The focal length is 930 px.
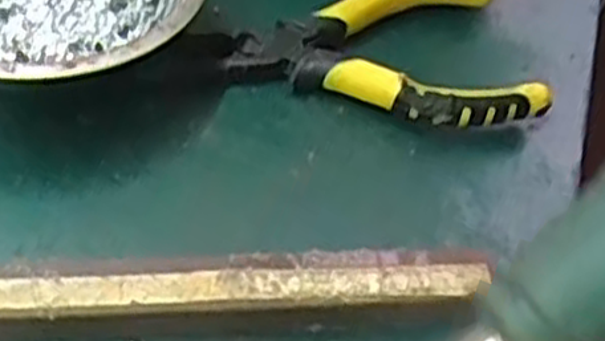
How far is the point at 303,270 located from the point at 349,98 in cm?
9.0

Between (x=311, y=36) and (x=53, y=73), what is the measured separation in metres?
0.11

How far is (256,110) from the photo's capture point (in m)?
0.35

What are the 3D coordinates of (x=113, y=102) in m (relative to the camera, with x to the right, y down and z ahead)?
(-0.070, -0.025, 0.339)

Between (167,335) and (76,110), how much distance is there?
0.10 metres

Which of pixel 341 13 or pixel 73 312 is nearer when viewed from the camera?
pixel 73 312

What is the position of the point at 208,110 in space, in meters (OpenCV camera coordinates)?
(-0.035, -0.022, 0.347)

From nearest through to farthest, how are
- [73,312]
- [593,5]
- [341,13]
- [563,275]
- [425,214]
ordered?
[563,275] → [73,312] → [425,214] → [341,13] → [593,5]

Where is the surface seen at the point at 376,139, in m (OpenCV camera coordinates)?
(0.028, -0.012, 0.354)

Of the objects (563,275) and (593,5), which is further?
(593,5)

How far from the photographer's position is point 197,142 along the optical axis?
1.118 feet

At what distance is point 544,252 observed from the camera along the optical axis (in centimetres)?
20.1

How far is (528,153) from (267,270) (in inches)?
4.99

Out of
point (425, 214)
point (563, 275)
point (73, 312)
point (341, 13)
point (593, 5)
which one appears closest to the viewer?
point (563, 275)

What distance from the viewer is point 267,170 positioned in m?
0.34

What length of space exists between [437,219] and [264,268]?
0.08 meters

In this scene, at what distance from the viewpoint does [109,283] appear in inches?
11.02

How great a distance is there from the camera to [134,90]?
343mm

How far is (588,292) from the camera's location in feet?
0.63

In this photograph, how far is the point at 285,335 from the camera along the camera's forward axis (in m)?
0.30

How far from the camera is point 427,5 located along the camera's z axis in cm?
38.9

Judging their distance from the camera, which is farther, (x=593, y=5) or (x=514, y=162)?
(x=593, y=5)

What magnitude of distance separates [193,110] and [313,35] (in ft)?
0.19
